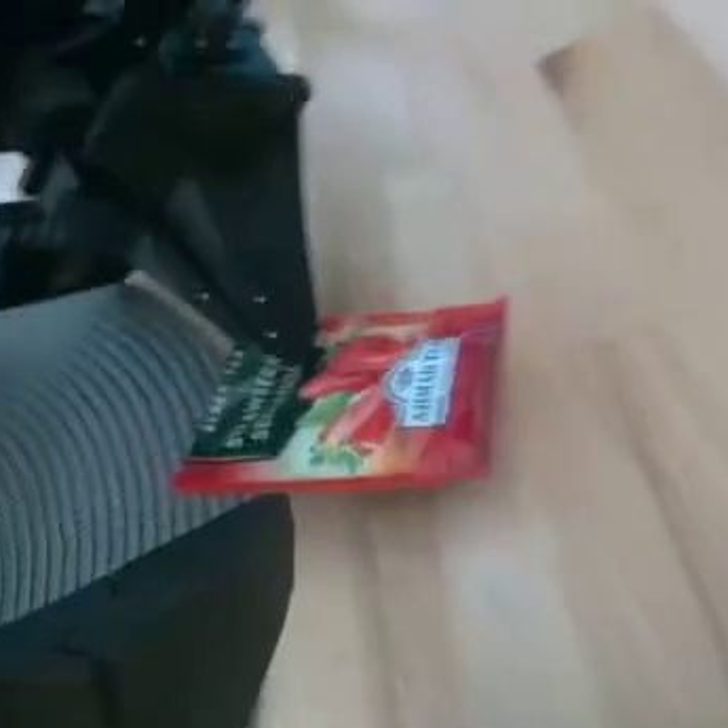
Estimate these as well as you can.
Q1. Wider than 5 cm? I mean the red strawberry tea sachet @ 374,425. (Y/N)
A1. Y

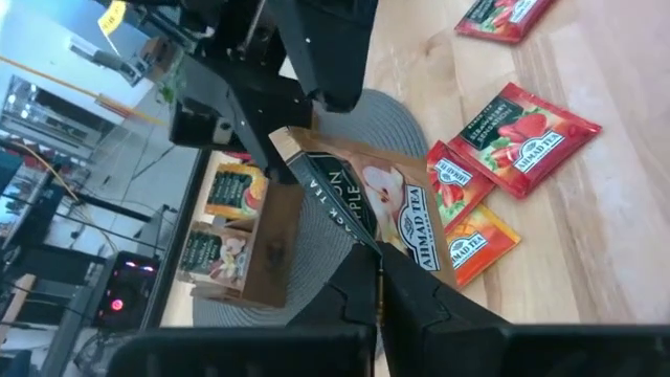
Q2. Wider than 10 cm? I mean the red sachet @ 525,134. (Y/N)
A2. N

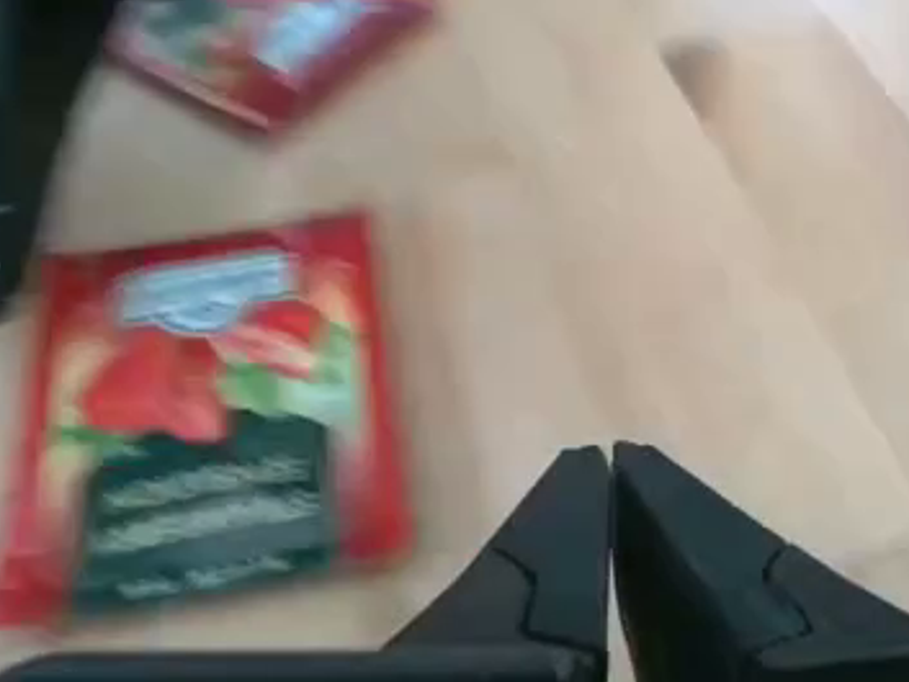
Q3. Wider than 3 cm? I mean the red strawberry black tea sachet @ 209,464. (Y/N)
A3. Y

